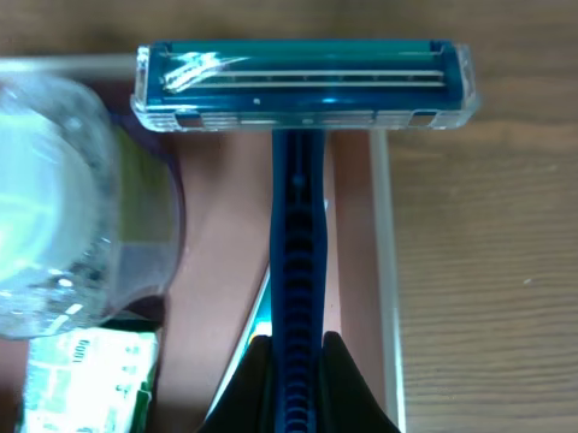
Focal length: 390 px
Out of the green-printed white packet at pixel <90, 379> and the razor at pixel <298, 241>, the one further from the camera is the green-printed white packet.
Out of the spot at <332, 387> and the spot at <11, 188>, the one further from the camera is the spot at <11, 188>.
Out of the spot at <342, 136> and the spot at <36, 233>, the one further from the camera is the spot at <342, 136>.
